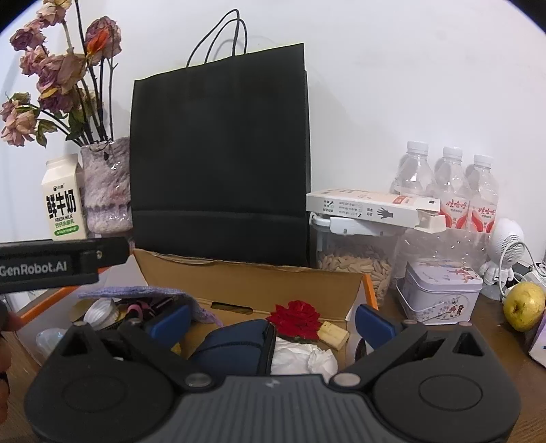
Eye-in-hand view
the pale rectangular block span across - 0.9 inches
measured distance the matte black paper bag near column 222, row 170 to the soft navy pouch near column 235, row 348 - 7.9 inches
